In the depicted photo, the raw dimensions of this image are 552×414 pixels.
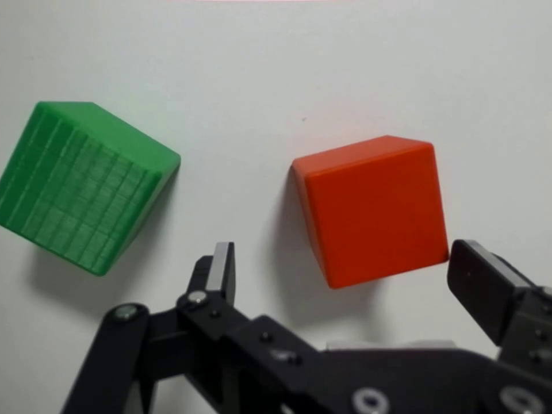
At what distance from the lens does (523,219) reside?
0.210m

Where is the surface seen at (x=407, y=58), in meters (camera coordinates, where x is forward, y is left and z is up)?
(0.186, -0.061, 0.069)

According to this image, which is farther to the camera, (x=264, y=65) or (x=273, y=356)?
(x=264, y=65)

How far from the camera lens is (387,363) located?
8.5 cm

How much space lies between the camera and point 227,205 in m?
0.197

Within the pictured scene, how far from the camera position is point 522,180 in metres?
0.205

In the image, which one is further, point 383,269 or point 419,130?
point 419,130

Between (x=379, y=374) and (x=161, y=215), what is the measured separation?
14.2cm

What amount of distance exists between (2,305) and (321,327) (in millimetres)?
169

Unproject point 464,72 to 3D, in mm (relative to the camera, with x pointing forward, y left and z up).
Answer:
(190, -89, 64)

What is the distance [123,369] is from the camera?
8.5 centimetres

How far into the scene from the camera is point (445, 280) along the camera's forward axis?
215 millimetres

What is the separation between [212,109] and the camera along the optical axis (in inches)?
7.29

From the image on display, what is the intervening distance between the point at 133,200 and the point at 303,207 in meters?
0.075

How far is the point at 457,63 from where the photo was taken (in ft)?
0.618
